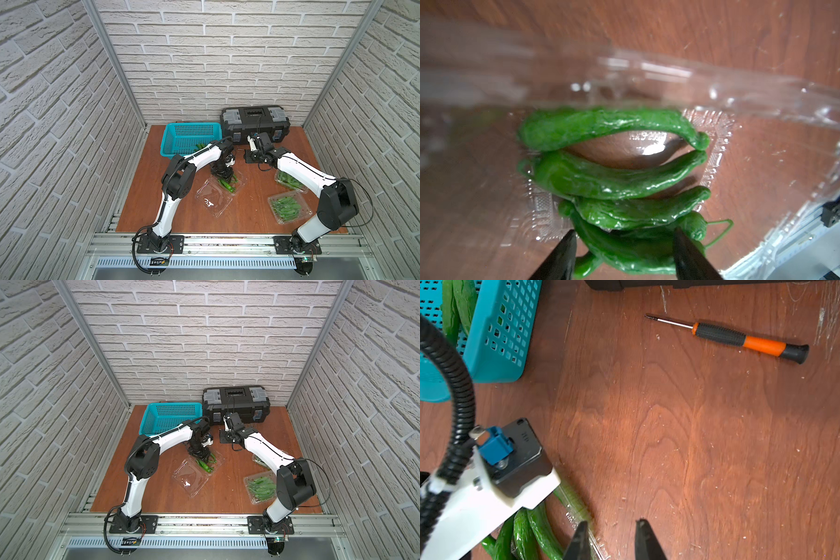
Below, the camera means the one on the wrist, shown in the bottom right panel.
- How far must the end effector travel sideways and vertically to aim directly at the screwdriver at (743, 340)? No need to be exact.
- That's 0.11 m right and 0.04 m up.
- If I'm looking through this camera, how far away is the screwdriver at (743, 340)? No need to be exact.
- It's about 0.22 m away.
